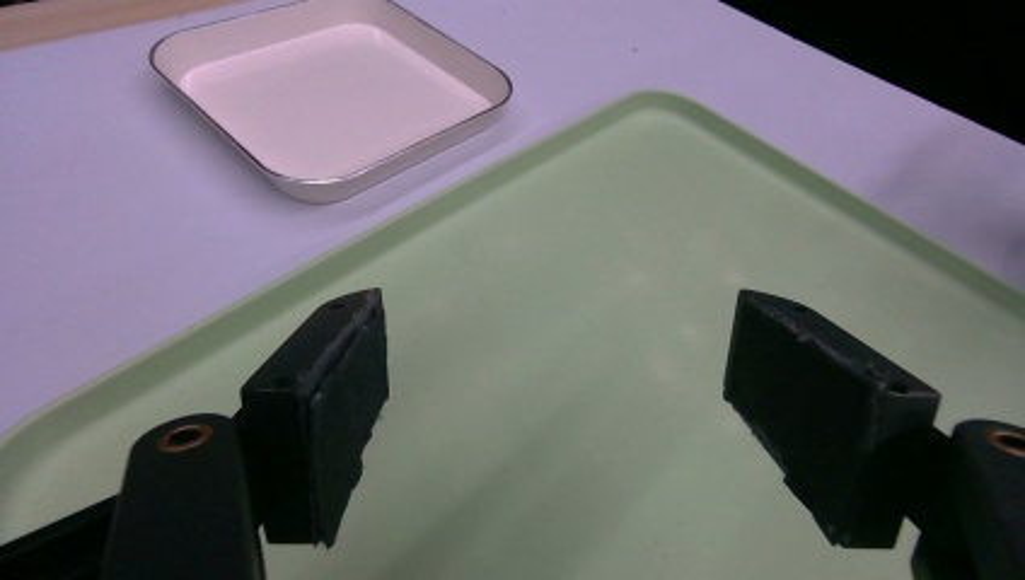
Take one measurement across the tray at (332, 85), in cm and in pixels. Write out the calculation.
Physical span ~ 15.2 cm
Edge pixels: (217, 126), (482, 60)
Apparent span = sqrt((482 - 217)**2 + (126 - 60)**2) = 273 px
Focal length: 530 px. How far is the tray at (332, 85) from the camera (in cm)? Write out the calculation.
Depth = focal length * physical span / apparent span = 530 * 15.2 / 273 = 29.5 cm
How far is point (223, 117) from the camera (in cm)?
27.4
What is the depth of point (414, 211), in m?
0.234
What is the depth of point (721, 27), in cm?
44.2
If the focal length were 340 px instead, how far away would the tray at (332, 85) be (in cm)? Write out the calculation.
Depth = focal length * physical span / apparent span = 340 * 15.2 / 273 = 18.9 cm
